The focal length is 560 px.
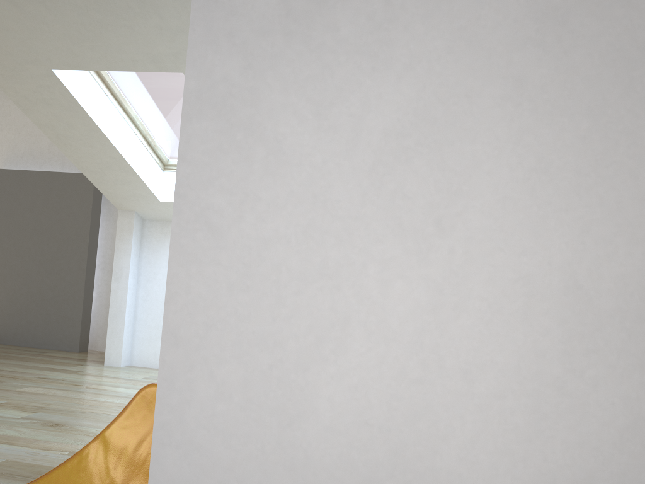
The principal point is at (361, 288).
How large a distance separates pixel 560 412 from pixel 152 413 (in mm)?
1385

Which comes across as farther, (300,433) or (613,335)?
(300,433)

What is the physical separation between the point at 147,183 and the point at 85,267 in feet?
6.77

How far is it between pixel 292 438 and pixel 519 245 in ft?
0.46

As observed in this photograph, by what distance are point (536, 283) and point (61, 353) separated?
24.6 feet

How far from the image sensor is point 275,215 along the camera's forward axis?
27 centimetres

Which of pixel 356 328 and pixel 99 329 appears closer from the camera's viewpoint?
pixel 356 328

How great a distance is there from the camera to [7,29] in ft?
12.6

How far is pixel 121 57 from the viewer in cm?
395

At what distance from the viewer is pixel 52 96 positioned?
176 inches

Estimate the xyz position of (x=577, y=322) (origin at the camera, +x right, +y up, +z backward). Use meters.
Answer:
(0.10, -0.02, -0.25)

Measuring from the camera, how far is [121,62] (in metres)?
4.00

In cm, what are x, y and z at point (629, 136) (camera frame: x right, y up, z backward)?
(12, 7, -25)

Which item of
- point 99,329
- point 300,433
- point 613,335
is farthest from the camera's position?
point 99,329

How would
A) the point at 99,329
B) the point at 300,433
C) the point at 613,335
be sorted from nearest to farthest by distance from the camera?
the point at 613,335, the point at 300,433, the point at 99,329

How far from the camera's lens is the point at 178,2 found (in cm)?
343

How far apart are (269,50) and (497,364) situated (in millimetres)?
188

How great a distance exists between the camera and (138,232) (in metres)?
6.24

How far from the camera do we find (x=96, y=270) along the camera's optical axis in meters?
7.30

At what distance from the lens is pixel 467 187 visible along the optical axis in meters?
0.26

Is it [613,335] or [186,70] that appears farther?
[186,70]

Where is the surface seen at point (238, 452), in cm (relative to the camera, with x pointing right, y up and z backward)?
(-6, -8, -27)

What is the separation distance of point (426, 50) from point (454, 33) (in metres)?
0.01
